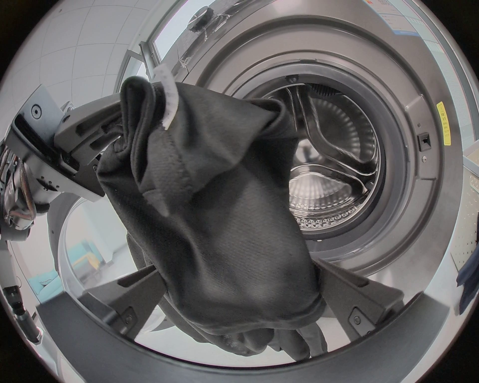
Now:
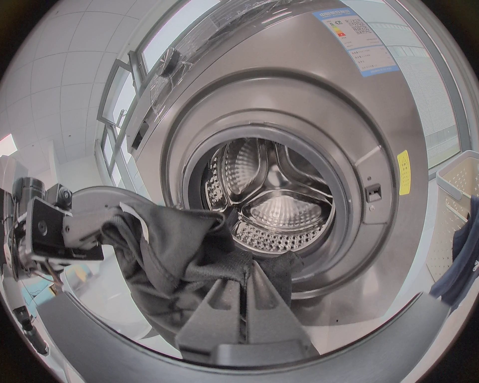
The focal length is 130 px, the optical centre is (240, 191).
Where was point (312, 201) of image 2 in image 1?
[342, 179]
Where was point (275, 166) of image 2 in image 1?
[305, 139]
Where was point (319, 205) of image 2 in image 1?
[349, 184]
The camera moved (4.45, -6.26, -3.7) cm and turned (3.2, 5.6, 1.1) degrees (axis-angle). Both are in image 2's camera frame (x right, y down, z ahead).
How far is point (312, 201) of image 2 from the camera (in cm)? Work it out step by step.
Match in image 1: (342, 179)
Lens distortion: too large to triangulate
Depth by eye ≈ 43.8 cm
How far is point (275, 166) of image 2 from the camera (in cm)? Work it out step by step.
Match in image 1: (305, 139)
Lens distortion: too large to triangulate
Depth by eye ≈ 43.9 cm
